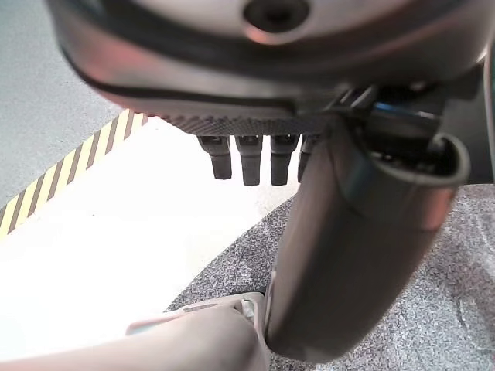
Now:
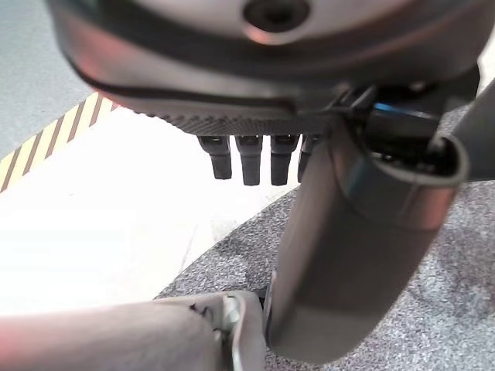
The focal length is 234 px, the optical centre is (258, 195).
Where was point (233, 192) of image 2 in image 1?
[236, 205]
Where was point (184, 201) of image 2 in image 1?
[194, 215]
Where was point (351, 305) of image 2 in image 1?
on the gripper
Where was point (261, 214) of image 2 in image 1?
[261, 223]
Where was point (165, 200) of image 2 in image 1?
[177, 215]
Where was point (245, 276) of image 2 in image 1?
[250, 276]
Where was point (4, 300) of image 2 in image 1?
[38, 311]
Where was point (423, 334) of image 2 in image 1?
[401, 316]
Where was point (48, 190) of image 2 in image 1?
[73, 212]
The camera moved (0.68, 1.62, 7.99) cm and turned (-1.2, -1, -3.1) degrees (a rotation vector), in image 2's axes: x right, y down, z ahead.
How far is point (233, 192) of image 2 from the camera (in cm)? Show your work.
Match in image 1: (236, 205)
Lens distortion: small
Without the rotation = (236, 205) rotated by (1.2, 1, 3.1) degrees = (240, 199)
Disparity in x = 240 - 233 = 7 px, too small to triangulate
Depth by eye: about 48.0 cm
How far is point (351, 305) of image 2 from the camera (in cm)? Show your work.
Match in image 1: it moves with the camera, so can't triangulate
Depth by eye: about 7.8 cm
